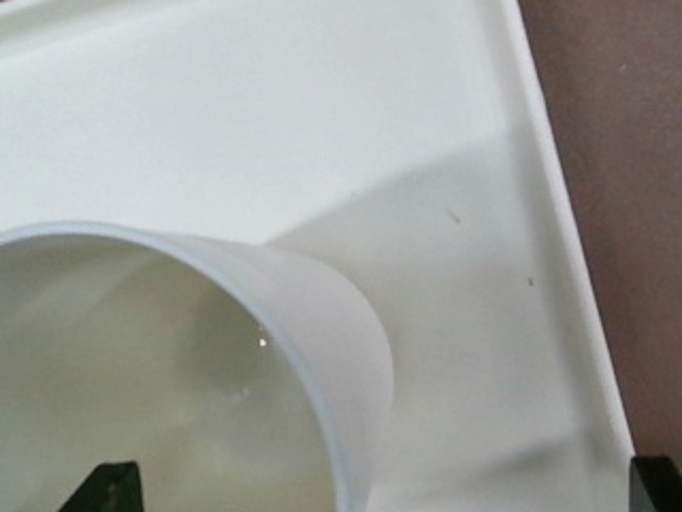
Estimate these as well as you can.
Operator: I'd like the distance from the camera to the tray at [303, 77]. Round it.
Robot: About 19 centimetres.
Operator: From the jaws, how far left or right is the cup? Round it.
Robot: Left: 6 centimetres.
Operator: Left or right: which way must the jaws travel to line up with the tray?
Robot: Left.
Operator: in the cam frame, jaws up or down toward the cup
Robot: Up.
